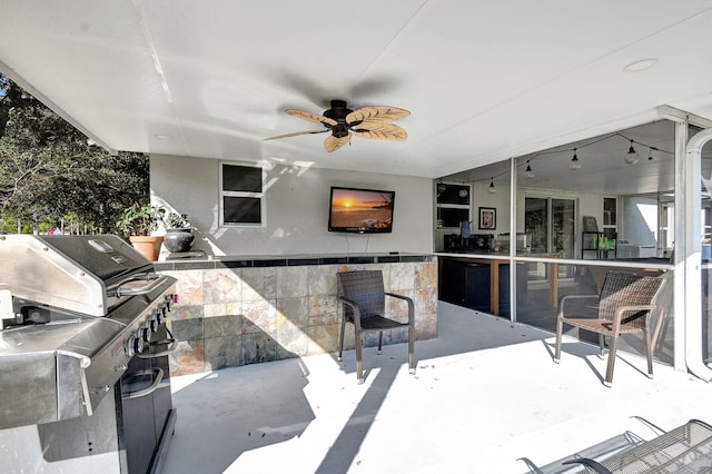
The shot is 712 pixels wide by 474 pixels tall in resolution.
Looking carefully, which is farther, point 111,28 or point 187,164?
point 187,164

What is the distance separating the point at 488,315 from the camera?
4992 mm

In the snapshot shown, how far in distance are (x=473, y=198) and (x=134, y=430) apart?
21.5 feet

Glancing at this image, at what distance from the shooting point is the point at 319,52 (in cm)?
201

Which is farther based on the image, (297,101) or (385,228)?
(385,228)

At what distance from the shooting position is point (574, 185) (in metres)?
6.74

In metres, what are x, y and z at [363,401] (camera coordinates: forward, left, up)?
(2.43, -0.05, -1.21)

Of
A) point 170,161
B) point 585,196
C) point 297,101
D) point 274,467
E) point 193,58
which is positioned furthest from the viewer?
point 585,196

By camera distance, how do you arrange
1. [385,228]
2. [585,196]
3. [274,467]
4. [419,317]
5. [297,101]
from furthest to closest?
1. [585,196]
2. [385,228]
3. [419,317]
4. [297,101]
5. [274,467]

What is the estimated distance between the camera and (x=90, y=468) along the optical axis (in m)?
1.09

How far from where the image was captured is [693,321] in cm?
294

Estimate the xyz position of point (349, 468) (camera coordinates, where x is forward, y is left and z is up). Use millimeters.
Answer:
(1726, 32, -1215)

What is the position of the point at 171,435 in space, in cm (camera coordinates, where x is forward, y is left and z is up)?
(196, 109, -118)

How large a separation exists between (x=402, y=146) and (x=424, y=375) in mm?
2638

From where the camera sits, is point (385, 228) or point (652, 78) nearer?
point (652, 78)

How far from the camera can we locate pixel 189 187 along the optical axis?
4.51 m

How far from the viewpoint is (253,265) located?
3064 millimetres

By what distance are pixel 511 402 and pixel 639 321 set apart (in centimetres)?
150

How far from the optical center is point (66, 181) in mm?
7562

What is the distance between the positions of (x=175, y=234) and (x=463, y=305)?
177 inches

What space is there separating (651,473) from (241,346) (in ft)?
9.23

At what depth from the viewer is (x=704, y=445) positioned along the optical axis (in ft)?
4.24

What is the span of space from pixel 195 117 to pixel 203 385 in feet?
7.74
